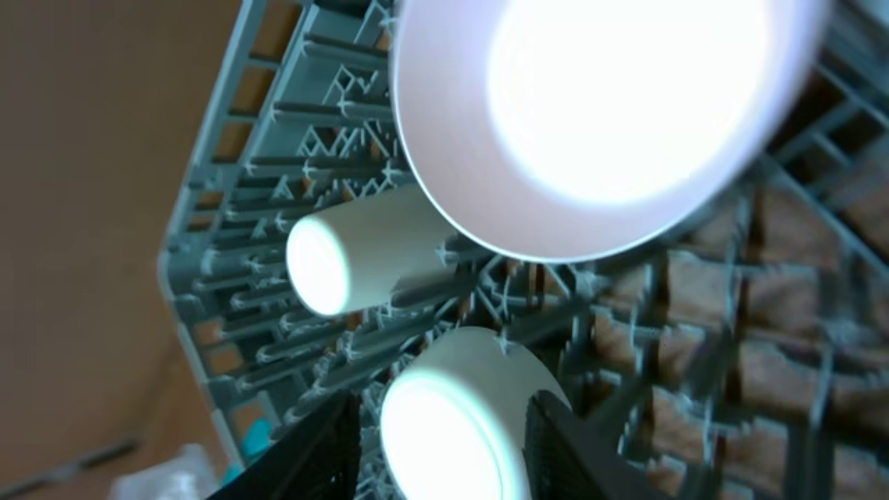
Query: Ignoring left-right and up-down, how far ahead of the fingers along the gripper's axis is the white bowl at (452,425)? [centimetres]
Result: 9.7 centimetres
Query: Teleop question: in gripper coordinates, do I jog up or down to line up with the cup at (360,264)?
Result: down
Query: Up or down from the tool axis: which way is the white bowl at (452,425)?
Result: down
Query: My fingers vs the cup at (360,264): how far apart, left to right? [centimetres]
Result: 4.3 centimetres to the left
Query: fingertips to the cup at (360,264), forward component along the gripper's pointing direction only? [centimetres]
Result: 14.0 centimetres
